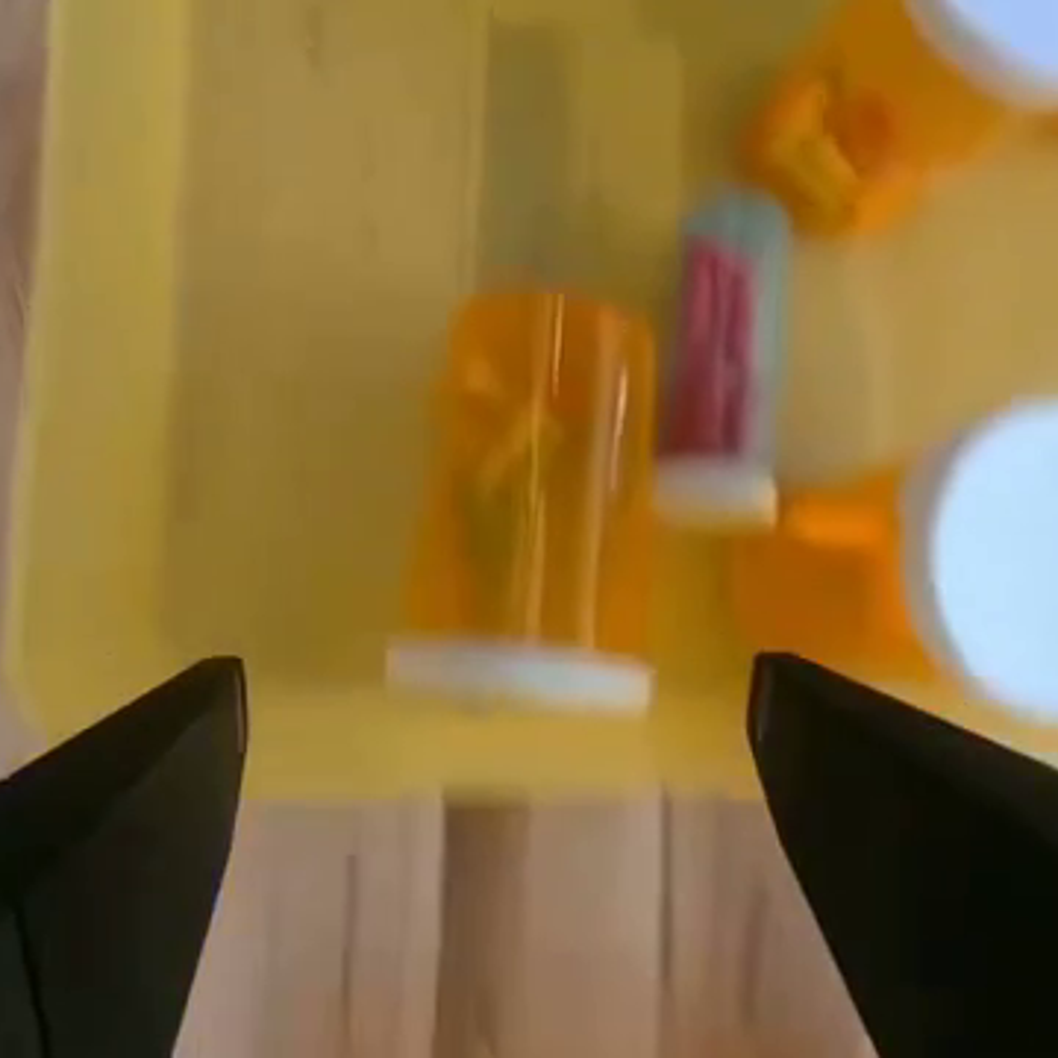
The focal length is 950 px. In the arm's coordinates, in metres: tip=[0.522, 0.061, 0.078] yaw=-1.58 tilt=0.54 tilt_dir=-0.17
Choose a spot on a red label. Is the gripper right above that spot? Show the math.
Red label: at (730, 362)
Going straight down, the gripper lands at: (442, 693)
Error right in the image ≈ 0.051 m
Error up in the image ≈ 0.060 m
Image right, in the arm's axes = (cos(yaw), sin(yaw)) = (cos(-1.58), sin(-1.58)) = (-0.009, -1.000)
Image up, in the arm's axes = (-sin(yaw), cos(yaw)) = (1.000, -0.009)
Move = error right × image right + error up × image up = 0.051 × (-0.009, -1.000) + 0.060 × (1.000, -0.009) = (0.060, -0.052) m
Target = tip + move = (0.522, 0.061) + (0.060, -0.052) = (0.582, 0.009) m
Distance to move = √(0.060² + (-0.052)²) = 0.079 m
Lined up (within 0.02 m)? 0.079 ≥ 0.02, so no
